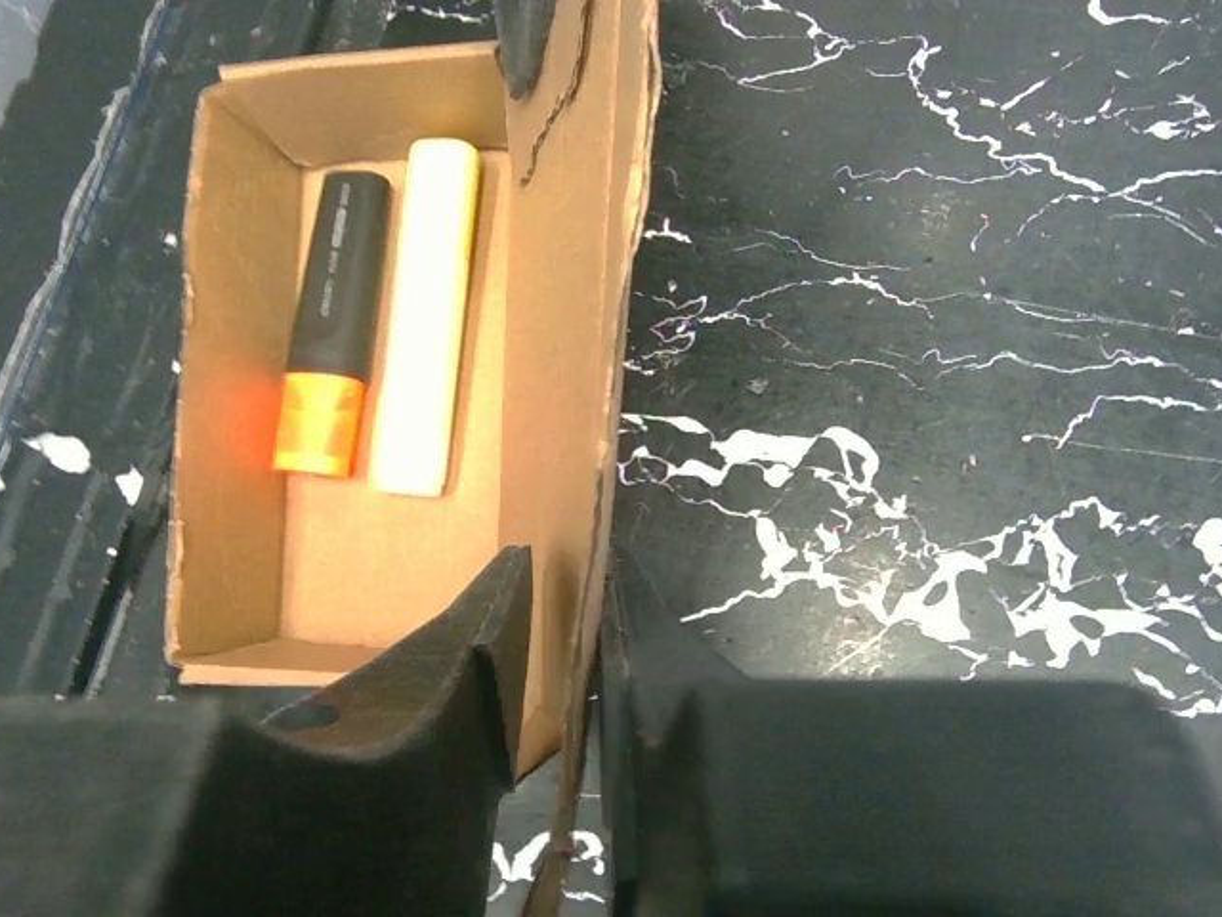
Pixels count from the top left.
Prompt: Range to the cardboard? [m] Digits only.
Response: 0.28

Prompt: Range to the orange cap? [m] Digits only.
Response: 0.27

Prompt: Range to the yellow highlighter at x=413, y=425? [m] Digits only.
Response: 0.27

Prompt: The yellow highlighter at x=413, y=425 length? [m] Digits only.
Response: 0.12

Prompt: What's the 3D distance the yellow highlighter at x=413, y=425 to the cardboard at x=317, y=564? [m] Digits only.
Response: 0.06

